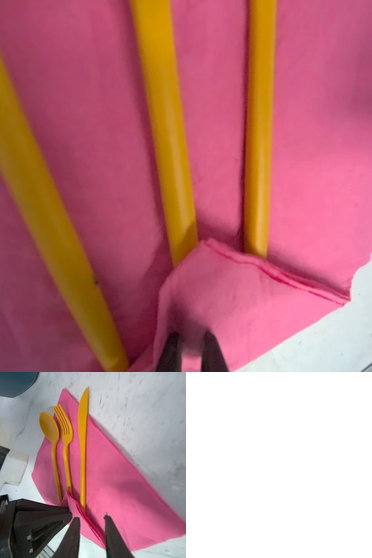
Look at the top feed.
The gripper is lined up with the handles at (164, 114) once it moves 0.6 cm to the left and 7.8 cm up.
The handles at (164, 114) has a depth from the camera of 5.8 cm.
